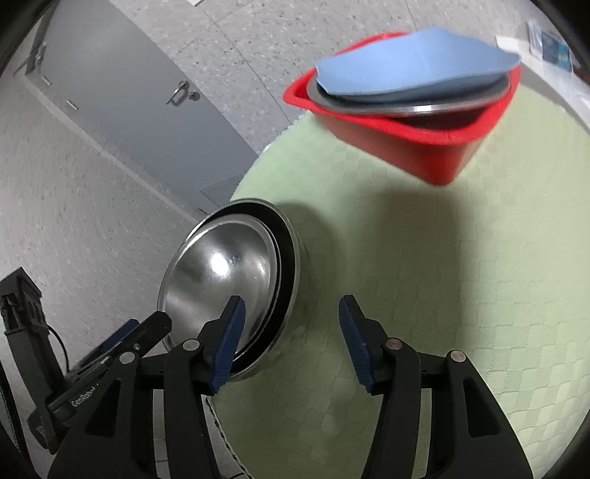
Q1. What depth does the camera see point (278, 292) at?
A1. 0.129 m.

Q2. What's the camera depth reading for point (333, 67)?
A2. 0.175 m.

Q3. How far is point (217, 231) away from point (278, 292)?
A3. 0.076 m.

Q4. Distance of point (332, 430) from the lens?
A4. 0.120 m.

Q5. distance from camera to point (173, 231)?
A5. 1.621 m.

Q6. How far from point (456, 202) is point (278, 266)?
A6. 0.150 m.

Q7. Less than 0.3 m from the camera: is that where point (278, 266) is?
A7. Yes.

